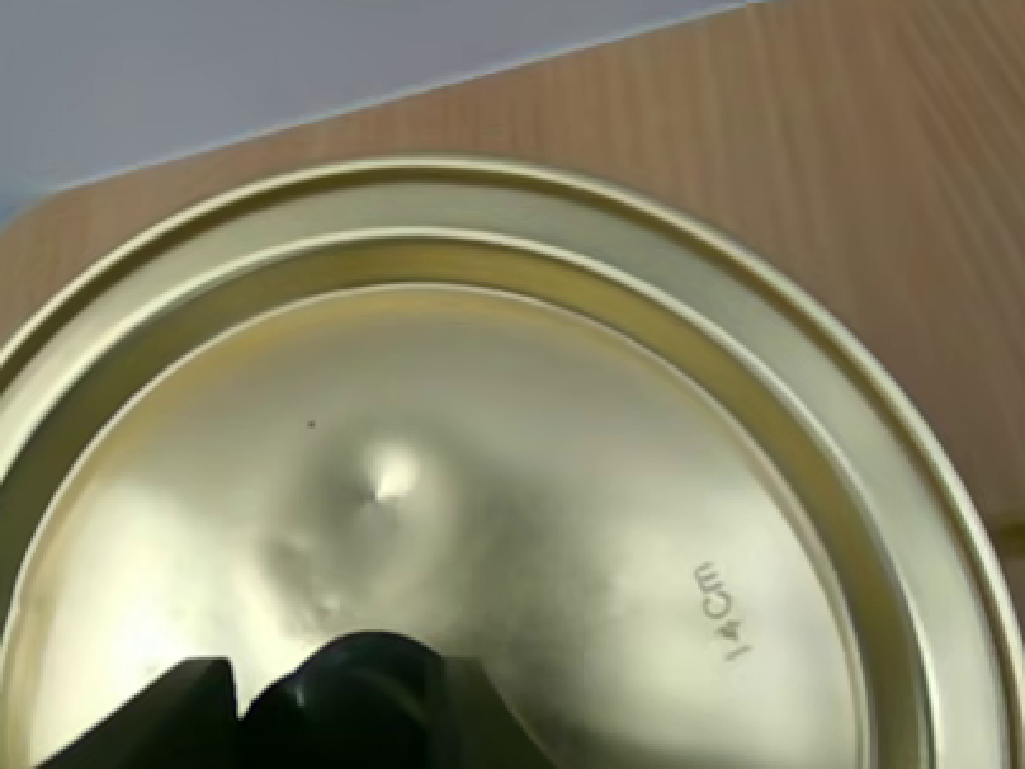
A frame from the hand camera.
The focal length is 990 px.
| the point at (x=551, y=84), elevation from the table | 0.0 cm |
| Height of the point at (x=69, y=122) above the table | 2.8 cm |
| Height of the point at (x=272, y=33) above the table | 3.8 cm |
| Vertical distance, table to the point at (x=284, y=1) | 4.7 cm |
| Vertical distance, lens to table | 24.1 cm |
